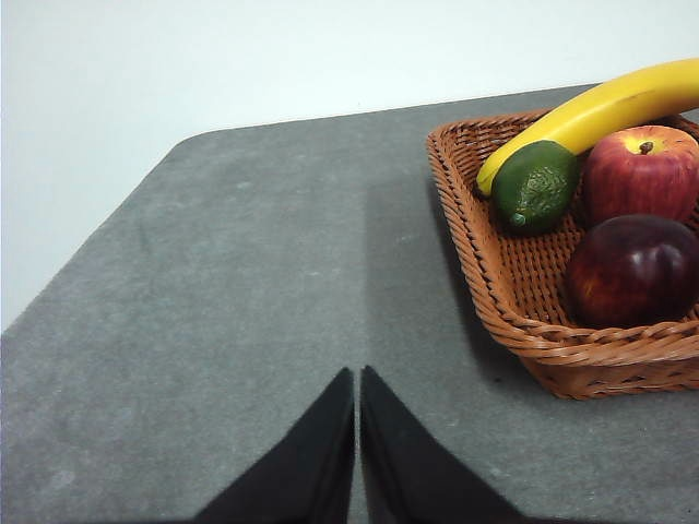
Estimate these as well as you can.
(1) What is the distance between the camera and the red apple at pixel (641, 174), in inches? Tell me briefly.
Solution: It's about 11.8in away.
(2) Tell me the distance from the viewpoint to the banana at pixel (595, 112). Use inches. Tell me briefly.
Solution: Looks like 14.8in.
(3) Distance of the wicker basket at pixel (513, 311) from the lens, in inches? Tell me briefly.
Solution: 8.7in from the camera.
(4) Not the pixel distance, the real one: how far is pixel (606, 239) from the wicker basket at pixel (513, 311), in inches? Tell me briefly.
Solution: Estimated: 2.8in.
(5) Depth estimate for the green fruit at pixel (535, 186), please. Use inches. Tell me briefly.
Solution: Roughly 13.1in from the viewpoint.
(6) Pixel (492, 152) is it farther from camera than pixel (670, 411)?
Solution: yep
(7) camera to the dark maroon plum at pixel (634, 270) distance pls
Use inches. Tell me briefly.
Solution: 9.4in from the camera.
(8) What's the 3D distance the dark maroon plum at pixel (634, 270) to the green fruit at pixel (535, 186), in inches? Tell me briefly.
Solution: It comes to 4.2in.
